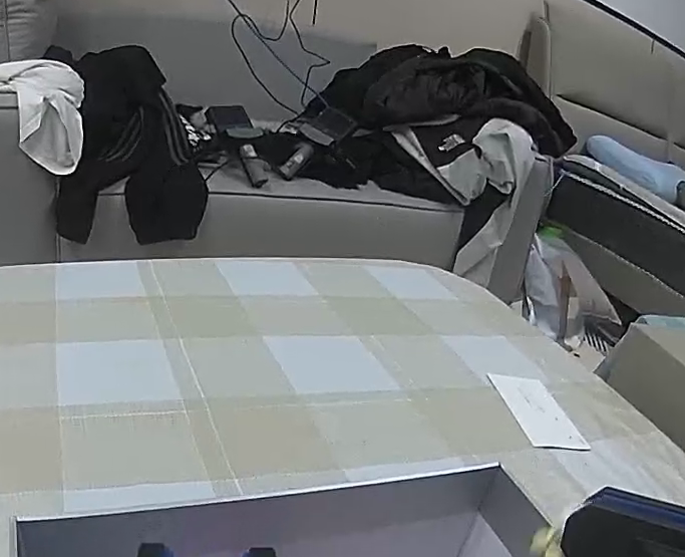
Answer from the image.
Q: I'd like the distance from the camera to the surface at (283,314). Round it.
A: 47cm.
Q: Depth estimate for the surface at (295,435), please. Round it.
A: 33cm.
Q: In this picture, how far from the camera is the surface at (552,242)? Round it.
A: 198cm.
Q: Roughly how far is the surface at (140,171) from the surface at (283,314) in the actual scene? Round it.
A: 79cm.
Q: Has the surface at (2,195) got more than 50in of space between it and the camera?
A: Nope.
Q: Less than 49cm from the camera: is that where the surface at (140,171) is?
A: Nope.
